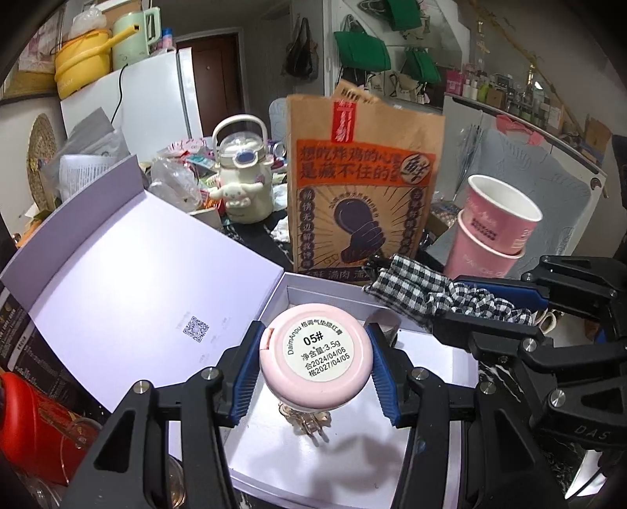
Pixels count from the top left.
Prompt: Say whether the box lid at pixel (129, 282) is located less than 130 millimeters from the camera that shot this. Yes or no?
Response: No.

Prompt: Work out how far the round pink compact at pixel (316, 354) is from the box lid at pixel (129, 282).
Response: Measured in 3D, the distance from the round pink compact at pixel (316, 354) to the box lid at pixel (129, 282) is 204 millimeters.

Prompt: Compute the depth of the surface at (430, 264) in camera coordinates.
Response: Measured from the camera, the surface at (430, 264) is 362 millimeters away.

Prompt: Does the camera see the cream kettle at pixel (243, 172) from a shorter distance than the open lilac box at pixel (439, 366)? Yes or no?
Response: No.

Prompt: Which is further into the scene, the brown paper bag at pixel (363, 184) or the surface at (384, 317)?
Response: From the camera's viewpoint, the farther of the brown paper bag at pixel (363, 184) and the surface at (384, 317) is the surface at (384, 317).

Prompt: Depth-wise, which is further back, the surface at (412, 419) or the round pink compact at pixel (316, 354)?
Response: Between the surface at (412, 419) and the round pink compact at pixel (316, 354), the object deeper in the scene is the round pink compact at pixel (316, 354).

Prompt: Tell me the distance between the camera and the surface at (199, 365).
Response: The depth of the surface at (199, 365) is 176 millimeters.

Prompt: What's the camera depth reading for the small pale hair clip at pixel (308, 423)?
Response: By my estimate, the small pale hair clip at pixel (308, 423) is 190 millimeters from the camera.

